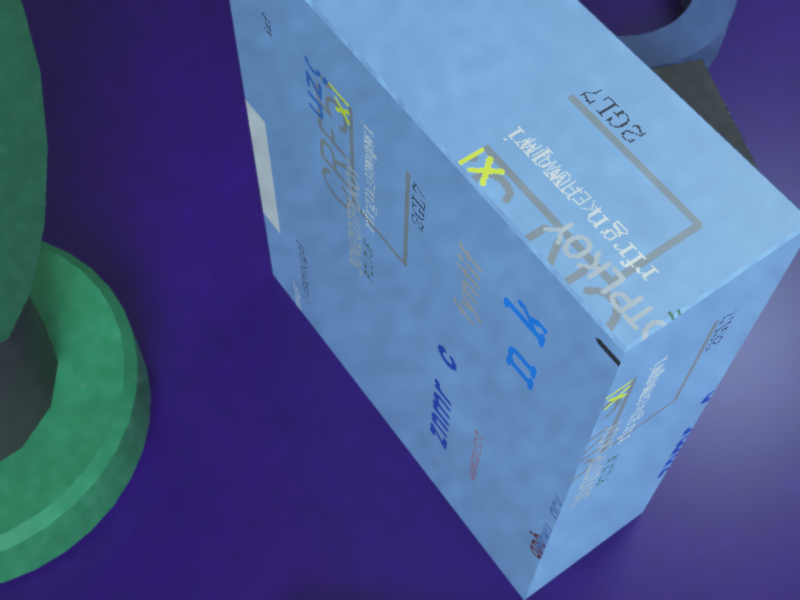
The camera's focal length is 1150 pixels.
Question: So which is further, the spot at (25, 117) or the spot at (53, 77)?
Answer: The spot at (53, 77)

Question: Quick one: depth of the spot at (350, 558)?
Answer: 41.7 cm

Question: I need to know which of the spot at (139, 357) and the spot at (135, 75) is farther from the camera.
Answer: The spot at (135, 75)

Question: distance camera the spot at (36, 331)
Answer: 38.9 cm

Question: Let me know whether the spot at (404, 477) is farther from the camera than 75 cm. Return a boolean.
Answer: False

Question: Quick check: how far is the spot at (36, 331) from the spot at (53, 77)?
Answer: 18.0 cm

